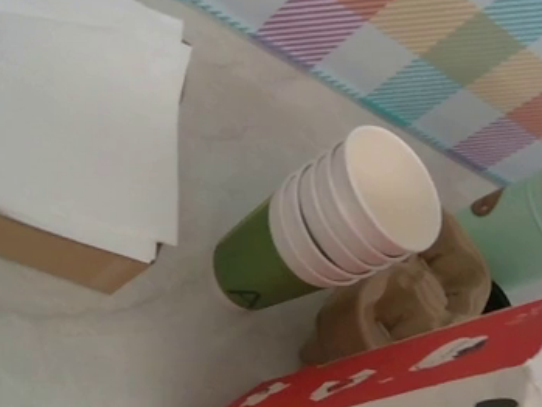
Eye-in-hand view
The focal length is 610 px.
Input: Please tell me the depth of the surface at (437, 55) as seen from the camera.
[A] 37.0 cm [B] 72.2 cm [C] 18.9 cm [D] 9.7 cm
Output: B
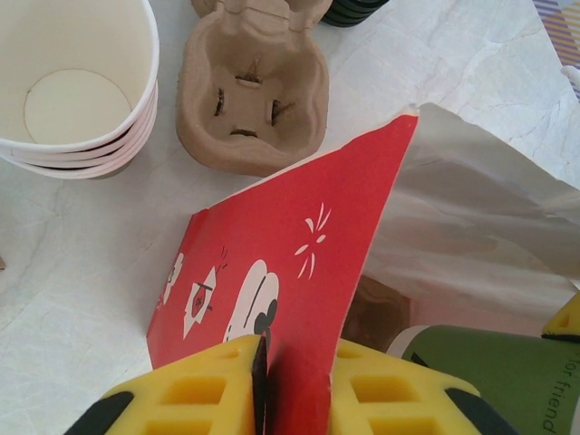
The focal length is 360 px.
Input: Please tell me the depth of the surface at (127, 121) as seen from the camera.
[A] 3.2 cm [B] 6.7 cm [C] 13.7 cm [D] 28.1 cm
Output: C
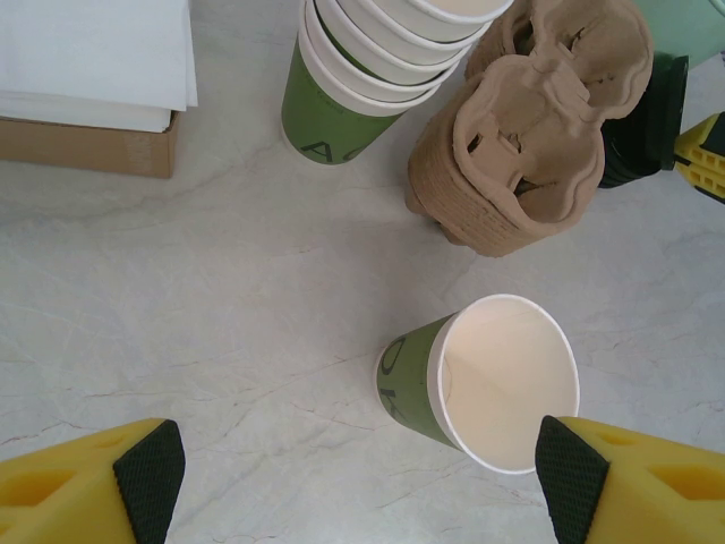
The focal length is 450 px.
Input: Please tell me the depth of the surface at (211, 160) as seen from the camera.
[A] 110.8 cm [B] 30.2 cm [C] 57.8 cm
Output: B
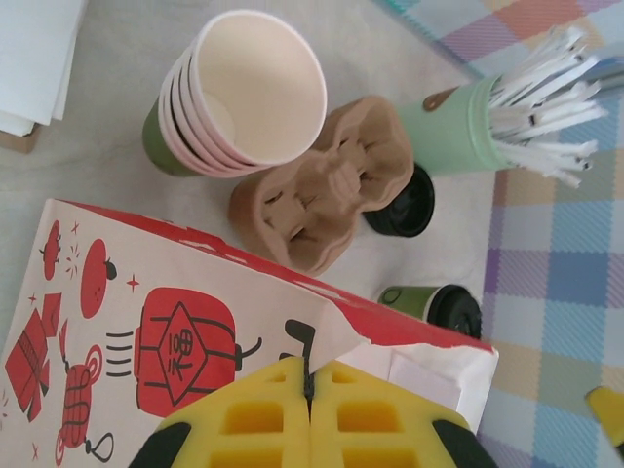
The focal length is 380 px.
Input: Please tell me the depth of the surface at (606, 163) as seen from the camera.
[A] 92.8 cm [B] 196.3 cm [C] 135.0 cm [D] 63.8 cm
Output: D
